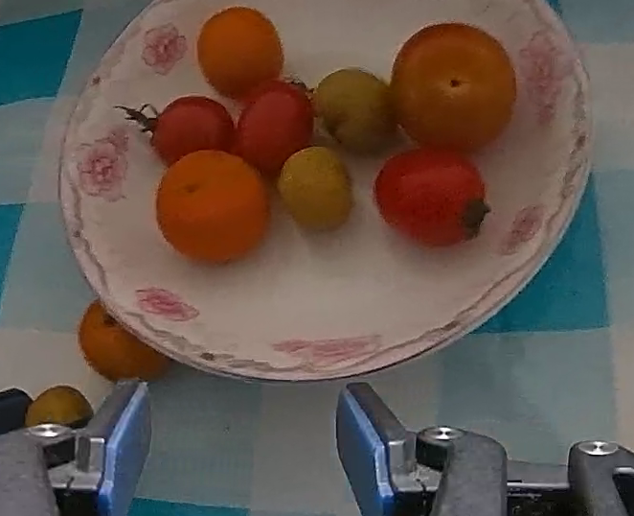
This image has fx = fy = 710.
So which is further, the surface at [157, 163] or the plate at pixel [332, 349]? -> the surface at [157, 163]
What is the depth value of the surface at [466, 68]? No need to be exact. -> 8 inches
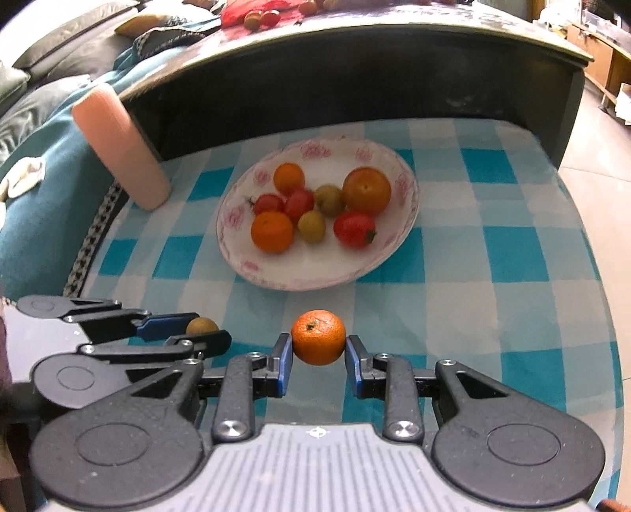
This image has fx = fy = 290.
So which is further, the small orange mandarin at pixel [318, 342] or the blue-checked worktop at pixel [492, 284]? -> the blue-checked worktop
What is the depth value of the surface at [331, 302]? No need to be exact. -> 9 inches
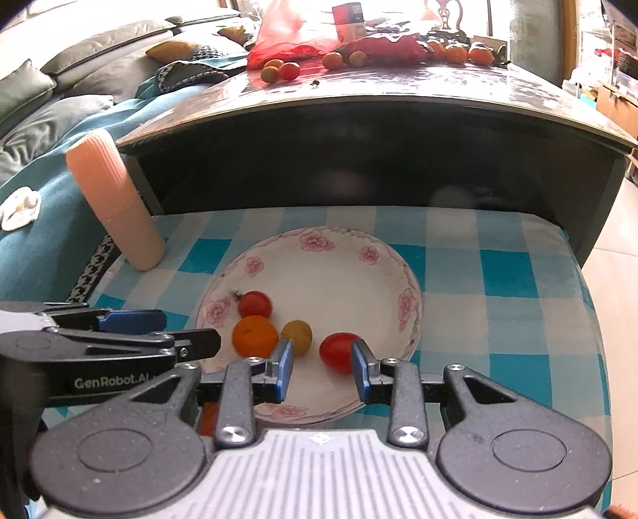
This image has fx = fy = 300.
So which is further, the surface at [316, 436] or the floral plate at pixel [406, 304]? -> the floral plate at pixel [406, 304]
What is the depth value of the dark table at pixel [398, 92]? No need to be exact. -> 8 inches
